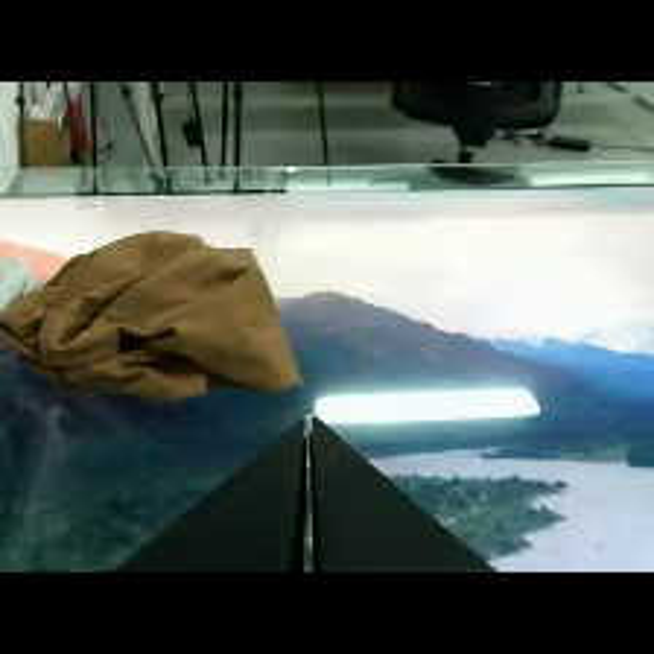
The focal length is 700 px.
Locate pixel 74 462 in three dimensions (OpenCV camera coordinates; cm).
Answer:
(-18.7, 10.1, 56.9)

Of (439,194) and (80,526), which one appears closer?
(80,526)

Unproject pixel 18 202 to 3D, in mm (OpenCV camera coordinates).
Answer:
(-400, -190, 981)

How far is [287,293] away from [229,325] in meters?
0.18

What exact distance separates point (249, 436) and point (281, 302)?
0.22 m

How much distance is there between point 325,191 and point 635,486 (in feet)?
2.07

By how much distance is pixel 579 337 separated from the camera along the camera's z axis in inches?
28.86

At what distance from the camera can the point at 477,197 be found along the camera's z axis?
1.03 m

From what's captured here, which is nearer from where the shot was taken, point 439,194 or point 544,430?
point 544,430

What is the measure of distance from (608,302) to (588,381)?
6.25 inches

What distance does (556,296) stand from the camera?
79.9 cm

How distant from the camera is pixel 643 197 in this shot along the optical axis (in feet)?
3.34

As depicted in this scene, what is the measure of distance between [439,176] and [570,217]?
0.705ft

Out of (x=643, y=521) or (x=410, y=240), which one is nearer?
(x=643, y=521)

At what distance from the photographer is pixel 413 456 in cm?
58.6

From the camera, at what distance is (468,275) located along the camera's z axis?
32.81 inches

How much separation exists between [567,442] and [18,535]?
44.8cm

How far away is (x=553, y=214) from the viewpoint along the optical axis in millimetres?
978

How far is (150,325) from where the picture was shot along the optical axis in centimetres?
62.4

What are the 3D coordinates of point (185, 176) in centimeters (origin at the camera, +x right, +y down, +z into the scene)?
(-18.1, -24.6, 106.7)

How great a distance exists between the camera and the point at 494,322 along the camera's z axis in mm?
752
